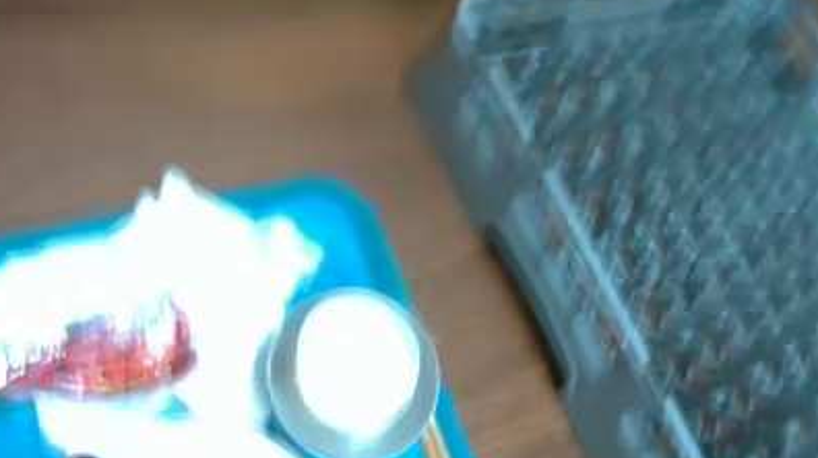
I'd like to know the width of the bowl at 333,345. Give it in centimetres. Number only.
12.1
How far is the bowl at 333,345 from the red snack wrapper at 112,360 (centimetres)? Number only.
13.7
